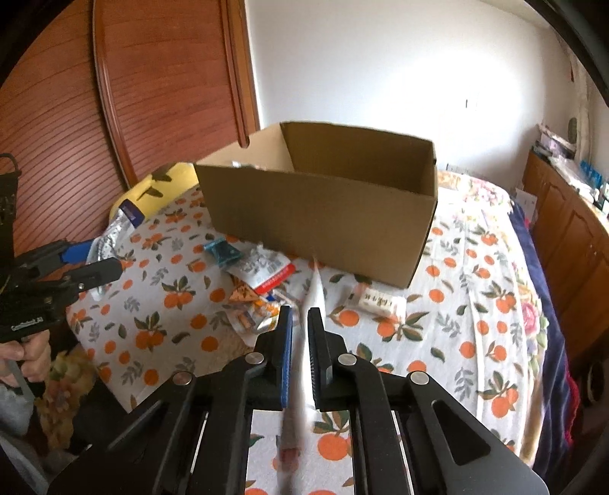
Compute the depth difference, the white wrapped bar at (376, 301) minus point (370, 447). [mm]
194 millimetres.
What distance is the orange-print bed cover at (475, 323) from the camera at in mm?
206 millimetres.
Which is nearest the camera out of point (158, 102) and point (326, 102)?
Point (158, 102).
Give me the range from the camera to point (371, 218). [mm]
217 millimetres.
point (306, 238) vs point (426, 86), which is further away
Point (426, 86).
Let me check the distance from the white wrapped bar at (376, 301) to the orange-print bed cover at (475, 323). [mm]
130 millimetres.
